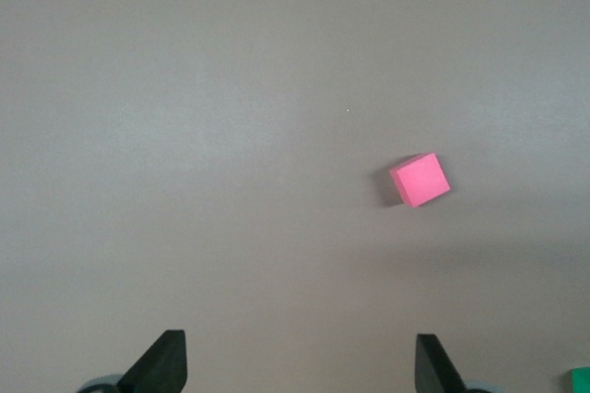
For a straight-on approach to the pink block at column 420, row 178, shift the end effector 14.3 centimeters to the right and 6.9 centimeters up.
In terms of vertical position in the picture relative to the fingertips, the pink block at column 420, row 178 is further up.
